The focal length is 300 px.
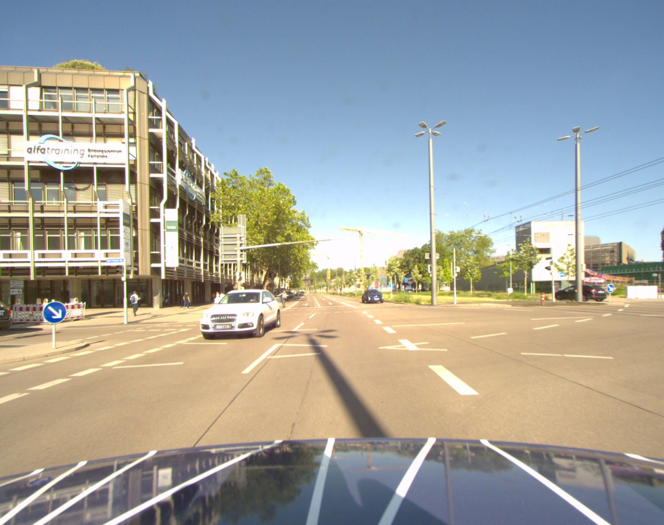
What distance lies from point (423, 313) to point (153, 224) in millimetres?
24580

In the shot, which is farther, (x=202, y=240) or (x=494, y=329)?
(x=202, y=240)

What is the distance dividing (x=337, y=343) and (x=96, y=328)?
1452 cm

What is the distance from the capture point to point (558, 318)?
12.7 meters

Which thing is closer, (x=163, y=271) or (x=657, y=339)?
(x=657, y=339)

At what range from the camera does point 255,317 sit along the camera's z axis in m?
9.33

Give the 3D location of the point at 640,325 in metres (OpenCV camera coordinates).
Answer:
(10.59, 2.20, 10.05)

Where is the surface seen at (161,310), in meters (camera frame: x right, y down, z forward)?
(-14.59, 4.19, 25.21)

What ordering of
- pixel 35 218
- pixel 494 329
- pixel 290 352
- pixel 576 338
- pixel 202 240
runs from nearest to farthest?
pixel 290 352 < pixel 576 338 < pixel 494 329 < pixel 35 218 < pixel 202 240

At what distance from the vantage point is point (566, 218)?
54752 mm

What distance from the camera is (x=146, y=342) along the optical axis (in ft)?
33.1

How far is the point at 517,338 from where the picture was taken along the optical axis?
8454 mm

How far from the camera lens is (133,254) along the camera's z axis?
2537 cm

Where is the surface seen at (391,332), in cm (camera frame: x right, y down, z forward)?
(209, 249, 1027)

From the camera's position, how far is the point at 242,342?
933cm

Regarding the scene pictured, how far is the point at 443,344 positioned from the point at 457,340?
0.85 m

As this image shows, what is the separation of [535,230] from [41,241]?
6914cm

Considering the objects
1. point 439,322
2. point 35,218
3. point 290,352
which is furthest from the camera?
point 35,218

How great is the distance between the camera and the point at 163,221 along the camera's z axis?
88.0ft

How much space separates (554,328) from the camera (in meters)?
10.00

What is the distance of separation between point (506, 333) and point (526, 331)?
2.69 ft

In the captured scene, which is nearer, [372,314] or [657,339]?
[657,339]

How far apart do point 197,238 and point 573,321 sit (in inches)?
1435
